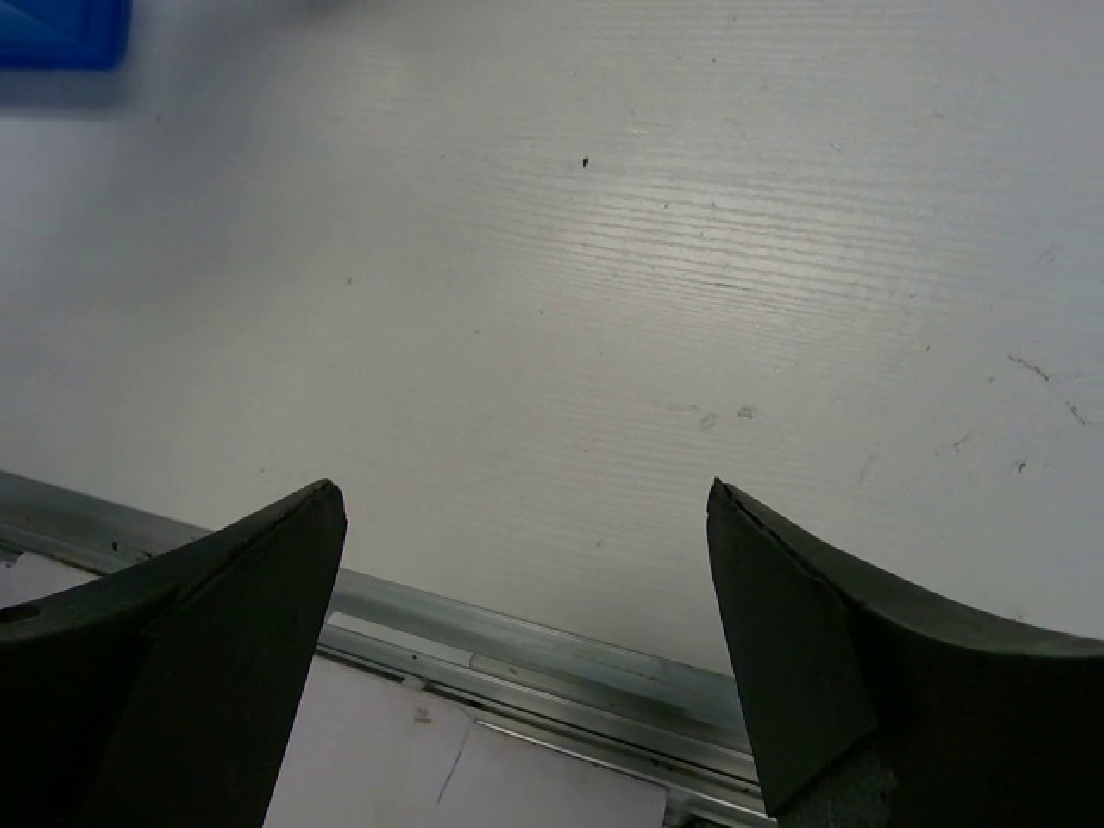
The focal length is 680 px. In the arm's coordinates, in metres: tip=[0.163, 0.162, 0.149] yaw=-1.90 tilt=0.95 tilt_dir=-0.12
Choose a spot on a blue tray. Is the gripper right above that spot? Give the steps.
Blue tray: at (43, 33)
Where the gripper would land: (630, 475)
Offset right in the image ≈ -0.283 m
Offset up in the image ≈ 0.210 m
Image right, in the arm's axes = (cos(yaw), sin(yaw)) = (cos(-1.90), sin(-1.90)) = (-0.323, -0.946)
Image up, in the arm's axes = (-sin(yaw), cos(yaw)) = (0.946, -0.323)
Move = offset right × image right + offset up × image up = -0.283 × (-0.323, -0.946) + 0.210 × (0.946, -0.323) = (0.290, 0.200) m
New position = tip + move = (0.163, 0.162) + (0.290, 0.200) = (0.453, 0.362) m
Length of the move = √(0.290² + 0.200²) = 0.352 m
Lined up (within 0.02 m)? 0.352 ≥ 0.02, so no
